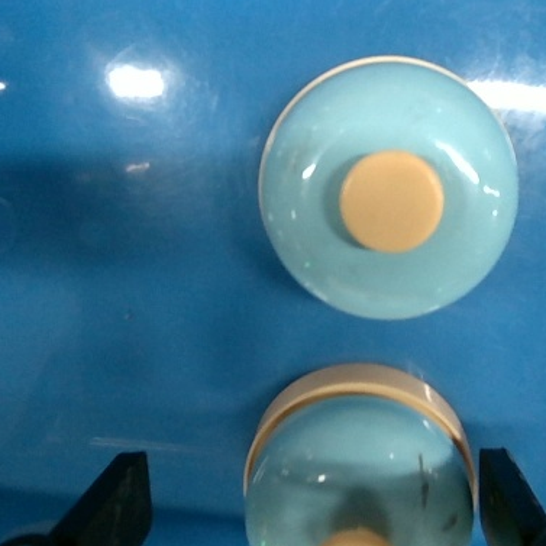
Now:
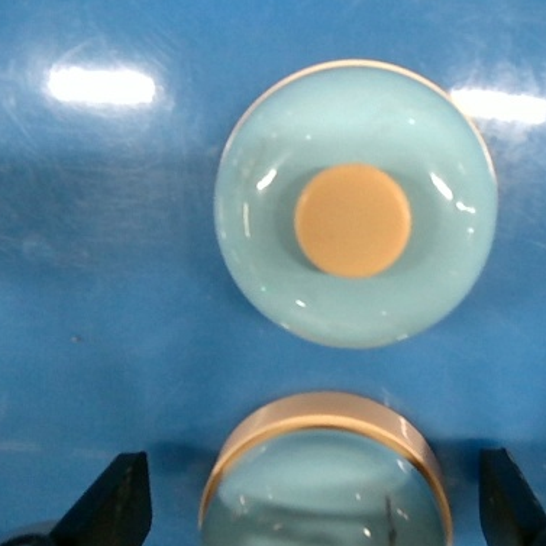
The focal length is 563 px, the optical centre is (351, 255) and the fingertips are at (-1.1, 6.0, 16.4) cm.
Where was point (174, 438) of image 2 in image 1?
[219, 407]
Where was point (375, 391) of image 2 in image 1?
[403, 362]
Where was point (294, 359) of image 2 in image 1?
[329, 333]
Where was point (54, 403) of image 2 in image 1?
[106, 376]
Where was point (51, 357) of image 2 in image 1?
[104, 333]
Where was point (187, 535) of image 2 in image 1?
[229, 499]
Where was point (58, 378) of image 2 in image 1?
[110, 353]
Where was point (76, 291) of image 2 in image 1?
[127, 272]
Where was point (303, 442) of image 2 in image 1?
[339, 407]
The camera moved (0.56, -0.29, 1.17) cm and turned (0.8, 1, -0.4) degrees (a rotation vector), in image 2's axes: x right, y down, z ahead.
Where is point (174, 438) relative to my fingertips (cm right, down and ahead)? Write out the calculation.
Same point in image 1: (219, 407)
Lens distortion: small
With the camera's turn undone = (219, 407) rotated by (-0.8, -1, 0.4) degrees = (207, 415)
Parallax in x = 207 - 174 = 33 px
Pixels from centre = 207 - 351 = -144 px
Depth = (focal length × move right - pixels from centre × move ahead) / parallax = (563 × 0.56 - (-144) × 1.17) / 33 = (315.28 - (-168.48)) / 33 = 483.76 / 33 = 14.7 cm
Right of the camera = (x - centre x) × depth / focal length = (174 - 351) × 14.7 / 563 = -4.6 cm
Down from the camera = (y - centre y) × depth / focal length = (438 - 255) × 14.7 / 563 = 4.8 cm
Offset = (right, down, depth) - fingertips = (-4.6, 4.8, 14.7) - (-1.1, 6.0, 16.4) = (-3.5, -1.2, -1.7) cm
Between the fingers? maybe
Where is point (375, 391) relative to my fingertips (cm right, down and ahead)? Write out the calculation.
Same point in image 1: (403, 362)
Lens distortion: small
With the camera's turn undone = (403, 362) rotated by (-0.8, -1, 0.4) degrees = (392, 370)
Parallax in y = 370 - 391 = -21 px
Pixels from centre = 370 - 255 = 115 px
Depth = (focal length × move down - pixels from centre × move ahead) / parallax = (563 × (-0.29) - 115 × 1.17) / (-21) = (-163.27 - 134.55) / (-21) = -297.82 / (-21) = 14.2 cm
Right of the camera = (x - centre x) × depth / focal length = (375 - 351) × 14.2 / 563 = 0.6 cm
Down from the camera = (y - centre y) × depth / focal length = (391 - 255) × 14.2 / 563 = 3.4 cm
Offset = (right, down, depth) - fingertips = (0.6, 3.4, 14.2) - (-1.1, 6.0, 16.4) = (1.7, -2.6, -2.2) cm
Between the fingers? no
